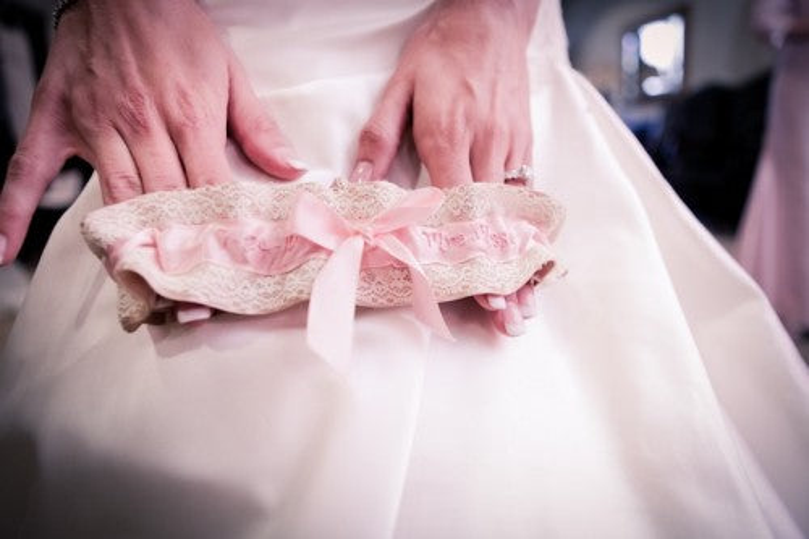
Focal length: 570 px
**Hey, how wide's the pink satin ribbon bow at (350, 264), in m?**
roughly 0.081m

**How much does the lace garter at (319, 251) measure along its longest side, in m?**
roughly 0.207m

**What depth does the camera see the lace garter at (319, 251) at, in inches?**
roughly 10.1in

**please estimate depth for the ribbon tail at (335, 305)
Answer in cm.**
roughly 23.5cm

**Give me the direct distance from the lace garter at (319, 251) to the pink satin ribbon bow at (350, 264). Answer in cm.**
roughly 1.8cm

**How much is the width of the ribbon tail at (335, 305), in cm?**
roughly 1.9cm

